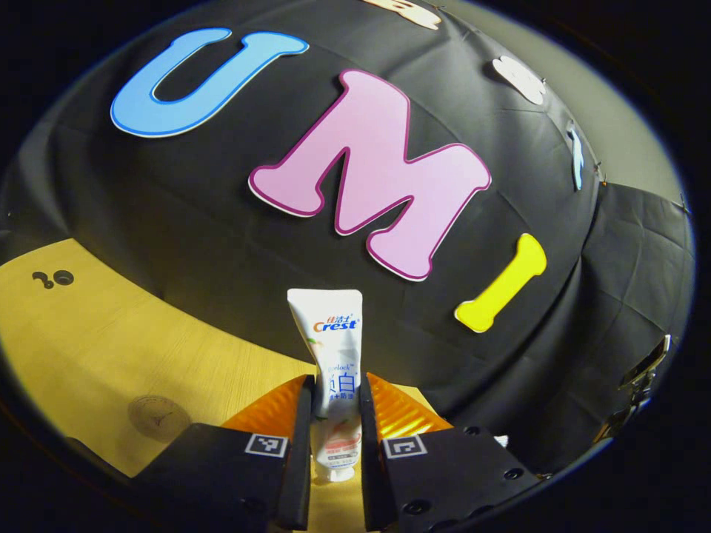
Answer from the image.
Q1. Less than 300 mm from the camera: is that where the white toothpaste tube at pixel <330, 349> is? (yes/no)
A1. Yes.

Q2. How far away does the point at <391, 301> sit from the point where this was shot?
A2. Somewhere near 18.1 in.

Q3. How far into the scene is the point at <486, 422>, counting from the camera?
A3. I'd estimate 23.6 in.

